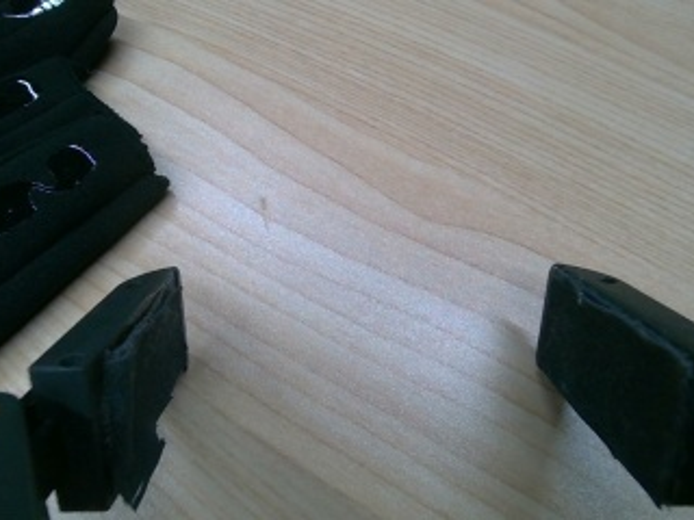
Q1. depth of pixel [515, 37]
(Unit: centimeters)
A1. About 16.1 centimeters.

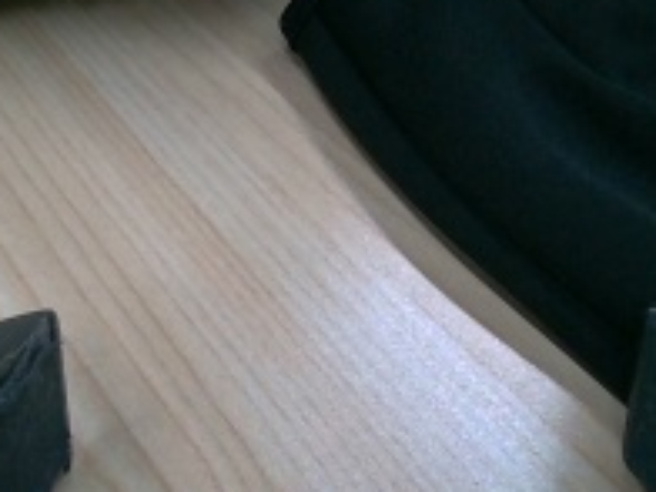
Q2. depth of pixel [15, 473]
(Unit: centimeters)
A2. About 6.9 centimeters.

